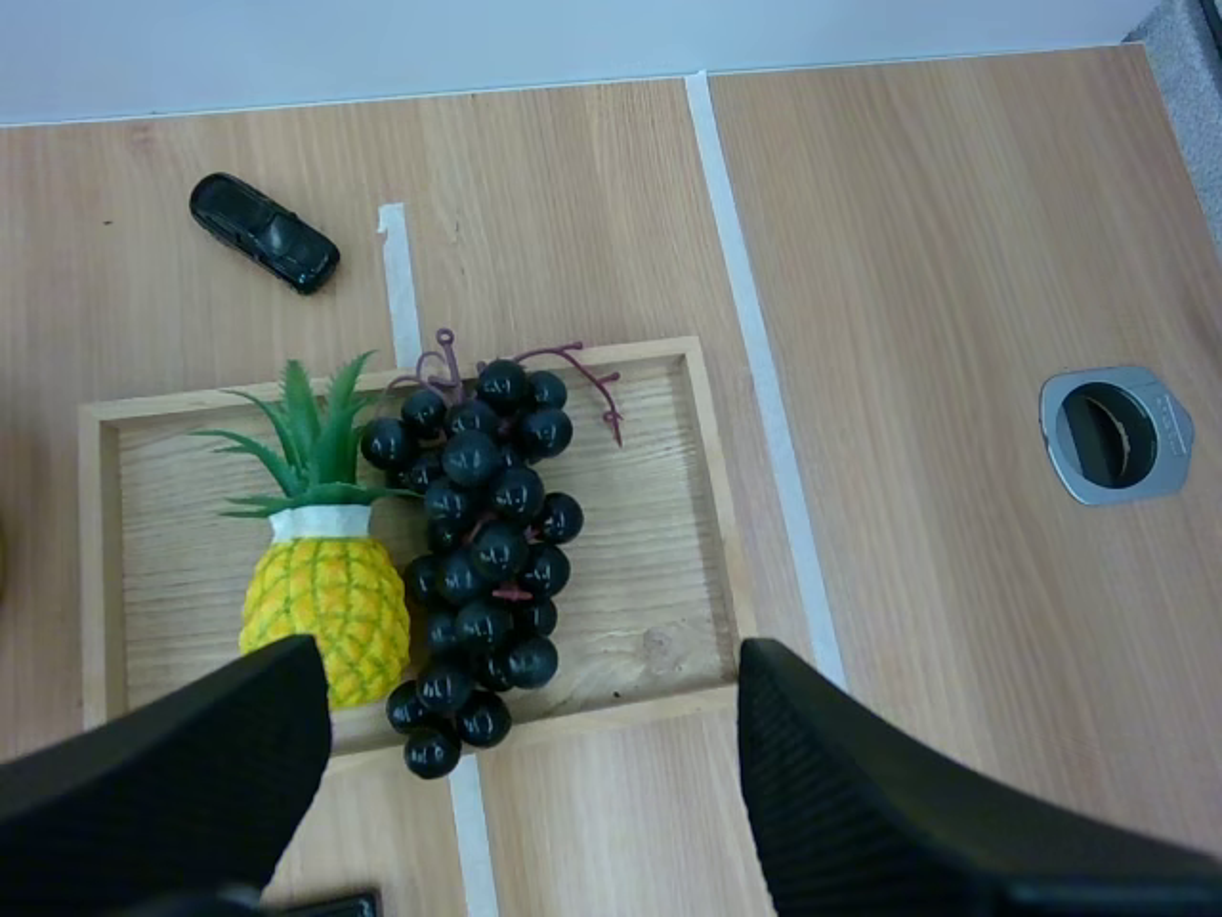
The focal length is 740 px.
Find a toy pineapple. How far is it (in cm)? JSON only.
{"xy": [329, 583], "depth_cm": 25.7}
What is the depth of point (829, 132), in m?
0.39
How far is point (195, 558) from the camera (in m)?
0.31
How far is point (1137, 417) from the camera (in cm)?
37.7
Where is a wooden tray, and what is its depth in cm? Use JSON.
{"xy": [655, 616], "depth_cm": 32.3}
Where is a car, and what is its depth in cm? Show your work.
Pixel: (239, 214)
Opposite edges: (197, 187), (329, 275)
Apparent span = √((329 − 197)² + (275 − 187)²) = 159 px
Real span ≈ 6.9 cm
Distance = focal length × real span ÷ apparent span = 740 × 6.9 ÷ 159 = 32.1 cm
